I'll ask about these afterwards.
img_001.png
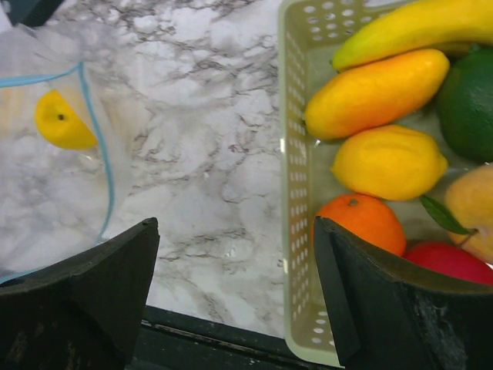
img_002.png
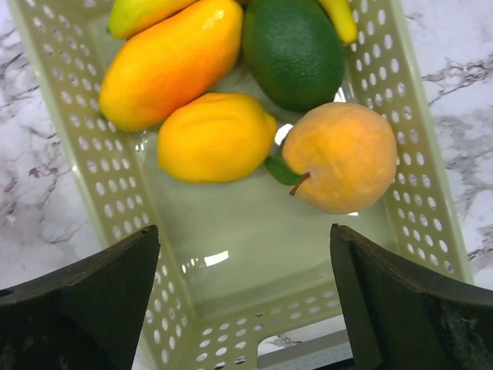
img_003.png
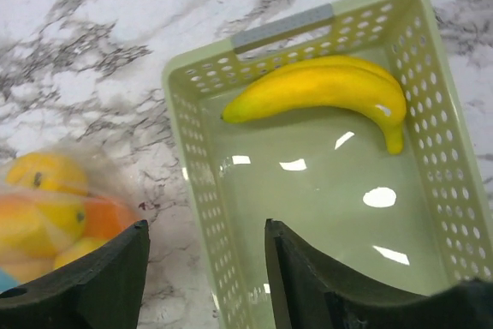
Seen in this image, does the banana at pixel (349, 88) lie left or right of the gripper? Right
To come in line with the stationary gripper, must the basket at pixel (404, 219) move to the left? Yep
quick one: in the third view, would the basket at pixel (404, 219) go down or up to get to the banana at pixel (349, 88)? Up
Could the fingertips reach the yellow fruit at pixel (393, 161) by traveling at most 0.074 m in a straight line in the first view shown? Nope
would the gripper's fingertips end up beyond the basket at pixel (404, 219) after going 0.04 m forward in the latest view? Nope
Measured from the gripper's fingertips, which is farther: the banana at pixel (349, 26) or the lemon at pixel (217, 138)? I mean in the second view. The banana
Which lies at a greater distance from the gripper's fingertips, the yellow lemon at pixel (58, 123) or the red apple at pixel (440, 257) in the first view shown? The yellow lemon
